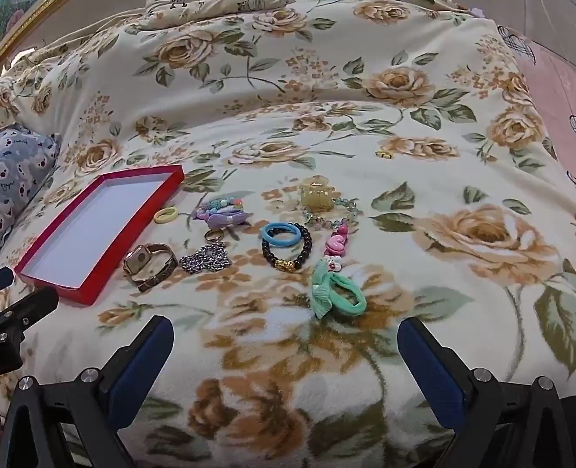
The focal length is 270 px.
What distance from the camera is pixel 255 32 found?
1.850 feet

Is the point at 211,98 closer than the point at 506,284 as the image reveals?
No

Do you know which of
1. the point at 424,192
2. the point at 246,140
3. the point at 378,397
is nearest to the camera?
the point at 378,397

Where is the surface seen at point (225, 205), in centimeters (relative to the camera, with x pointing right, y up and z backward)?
(-8.5, 3.9, -35.8)

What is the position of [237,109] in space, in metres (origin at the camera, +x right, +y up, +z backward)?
(-0.131, 0.327, -0.641)

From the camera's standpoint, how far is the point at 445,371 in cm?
6.8

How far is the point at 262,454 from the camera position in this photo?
128 millimetres

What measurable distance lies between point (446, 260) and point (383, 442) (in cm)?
16.2

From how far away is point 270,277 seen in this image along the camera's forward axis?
23.3 centimetres

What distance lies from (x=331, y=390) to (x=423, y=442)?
0.076 metres

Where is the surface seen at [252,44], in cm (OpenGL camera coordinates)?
(-9.2, 50.1, -57.6)

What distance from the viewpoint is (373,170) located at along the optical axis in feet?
1.217

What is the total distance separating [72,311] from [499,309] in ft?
1.374

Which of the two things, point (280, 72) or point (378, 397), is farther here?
point (280, 72)

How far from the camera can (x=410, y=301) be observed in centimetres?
19.1

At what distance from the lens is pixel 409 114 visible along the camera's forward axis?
0.558m

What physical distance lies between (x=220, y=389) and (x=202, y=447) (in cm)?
4.6

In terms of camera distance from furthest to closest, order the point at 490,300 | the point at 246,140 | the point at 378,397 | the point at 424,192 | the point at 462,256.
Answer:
the point at 246,140, the point at 424,192, the point at 462,256, the point at 490,300, the point at 378,397

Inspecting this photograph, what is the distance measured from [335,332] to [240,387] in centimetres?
7.6

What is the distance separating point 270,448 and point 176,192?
401mm

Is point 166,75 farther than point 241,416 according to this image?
Yes

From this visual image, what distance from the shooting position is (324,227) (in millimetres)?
287

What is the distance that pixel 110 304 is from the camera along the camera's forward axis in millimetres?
226
